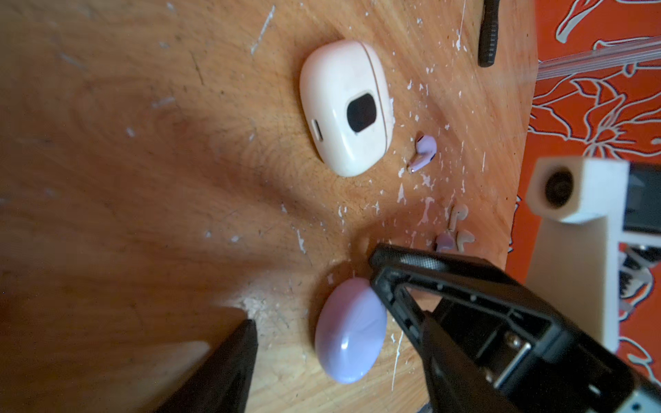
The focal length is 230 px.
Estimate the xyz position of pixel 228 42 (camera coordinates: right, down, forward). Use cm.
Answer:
(-3.8, -5.1, 8.1)

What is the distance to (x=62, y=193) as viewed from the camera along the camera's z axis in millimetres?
57

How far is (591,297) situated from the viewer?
0.366 ft

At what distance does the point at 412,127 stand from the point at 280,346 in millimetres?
160

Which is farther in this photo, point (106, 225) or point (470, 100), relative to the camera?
point (470, 100)

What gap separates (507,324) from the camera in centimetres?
11.0

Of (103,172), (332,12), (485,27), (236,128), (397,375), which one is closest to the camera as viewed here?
(103,172)

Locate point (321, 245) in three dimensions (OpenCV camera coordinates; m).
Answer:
(-0.007, 0.023, 0.122)

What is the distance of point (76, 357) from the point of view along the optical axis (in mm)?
62

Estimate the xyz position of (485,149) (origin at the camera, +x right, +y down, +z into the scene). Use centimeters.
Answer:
(21.8, -6.7, 33.7)

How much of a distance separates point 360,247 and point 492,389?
8.9cm

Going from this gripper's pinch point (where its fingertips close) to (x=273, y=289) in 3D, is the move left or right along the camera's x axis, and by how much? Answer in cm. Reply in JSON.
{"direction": "left", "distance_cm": 2.7}

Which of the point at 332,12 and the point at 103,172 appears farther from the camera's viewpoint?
the point at 332,12

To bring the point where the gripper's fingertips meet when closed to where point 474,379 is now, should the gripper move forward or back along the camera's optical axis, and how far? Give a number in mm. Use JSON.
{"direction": "back", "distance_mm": 26}

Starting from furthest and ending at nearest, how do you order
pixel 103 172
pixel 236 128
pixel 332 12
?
pixel 332 12 → pixel 236 128 → pixel 103 172

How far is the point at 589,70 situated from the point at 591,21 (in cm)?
13.9

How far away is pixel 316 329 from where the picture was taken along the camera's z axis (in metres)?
0.118

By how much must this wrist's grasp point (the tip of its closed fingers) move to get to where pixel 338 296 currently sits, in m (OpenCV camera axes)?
(0.002, -0.004, 0.025)

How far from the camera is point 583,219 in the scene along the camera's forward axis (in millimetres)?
115

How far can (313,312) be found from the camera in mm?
123

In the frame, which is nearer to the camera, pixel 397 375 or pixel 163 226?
pixel 163 226

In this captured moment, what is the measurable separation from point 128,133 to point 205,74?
0.028 m

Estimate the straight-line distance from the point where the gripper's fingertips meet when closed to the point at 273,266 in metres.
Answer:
0.036

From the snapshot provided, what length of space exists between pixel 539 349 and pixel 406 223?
0.331 feet

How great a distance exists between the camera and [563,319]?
0.103 meters

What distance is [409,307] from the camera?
12.4cm

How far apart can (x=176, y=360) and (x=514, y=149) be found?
2.130 feet
